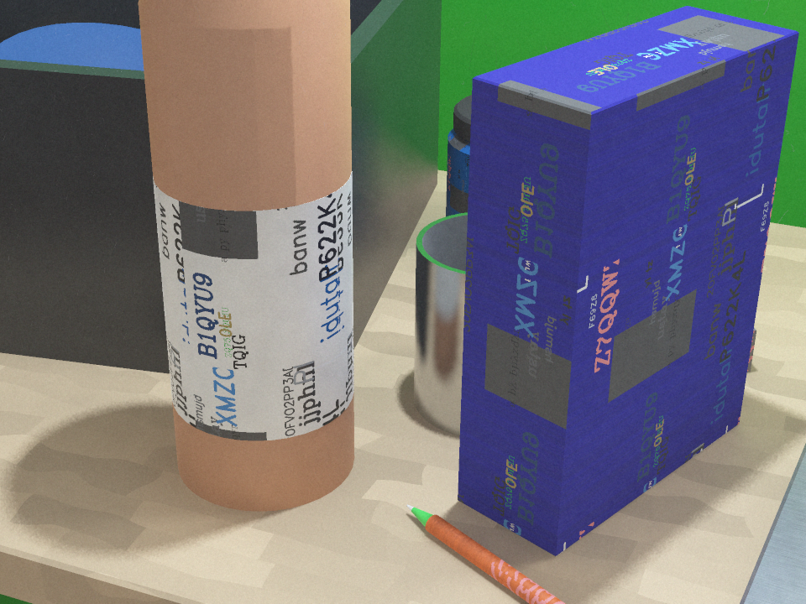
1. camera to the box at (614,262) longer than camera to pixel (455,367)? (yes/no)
no
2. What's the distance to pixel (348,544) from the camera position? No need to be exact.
602 mm
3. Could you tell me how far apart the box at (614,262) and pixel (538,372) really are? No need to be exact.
58 mm
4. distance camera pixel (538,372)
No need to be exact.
563 mm
